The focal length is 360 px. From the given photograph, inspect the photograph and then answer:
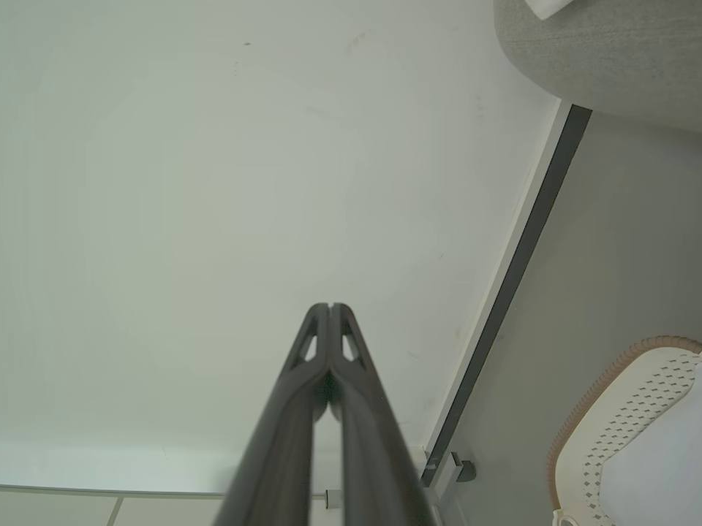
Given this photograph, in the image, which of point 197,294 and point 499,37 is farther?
point 197,294

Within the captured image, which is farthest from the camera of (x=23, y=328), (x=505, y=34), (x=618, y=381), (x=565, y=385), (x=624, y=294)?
(x=23, y=328)

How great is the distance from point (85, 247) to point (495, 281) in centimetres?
83.6

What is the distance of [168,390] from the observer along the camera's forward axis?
86.4cm

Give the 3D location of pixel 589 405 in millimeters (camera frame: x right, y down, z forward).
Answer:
(291, 174, 431)

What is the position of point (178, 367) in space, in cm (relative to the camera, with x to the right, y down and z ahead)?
(-41.9, 25.1, 83.0)

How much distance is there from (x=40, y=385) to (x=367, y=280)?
2.761ft

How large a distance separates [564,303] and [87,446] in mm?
1255

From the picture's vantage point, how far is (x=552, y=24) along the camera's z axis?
0.276m

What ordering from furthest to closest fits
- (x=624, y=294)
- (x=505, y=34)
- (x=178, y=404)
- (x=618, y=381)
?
(x=178, y=404), (x=624, y=294), (x=618, y=381), (x=505, y=34)

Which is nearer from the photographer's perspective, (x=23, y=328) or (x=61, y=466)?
(x=23, y=328)

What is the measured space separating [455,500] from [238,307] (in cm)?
82.8

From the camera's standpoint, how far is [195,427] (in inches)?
36.90

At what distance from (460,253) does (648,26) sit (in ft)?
1.876

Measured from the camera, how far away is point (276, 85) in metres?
0.580

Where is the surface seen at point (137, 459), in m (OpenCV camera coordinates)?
(-0.624, 0.571, 0.962)

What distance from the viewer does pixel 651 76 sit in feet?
0.745

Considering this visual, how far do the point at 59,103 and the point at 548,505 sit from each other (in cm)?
110.8

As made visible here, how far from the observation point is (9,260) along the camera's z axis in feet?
2.152

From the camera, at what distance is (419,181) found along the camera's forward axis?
2.225ft

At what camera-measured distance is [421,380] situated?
3.052 ft

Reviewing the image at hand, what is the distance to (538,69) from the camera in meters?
0.337

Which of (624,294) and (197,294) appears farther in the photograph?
(197,294)
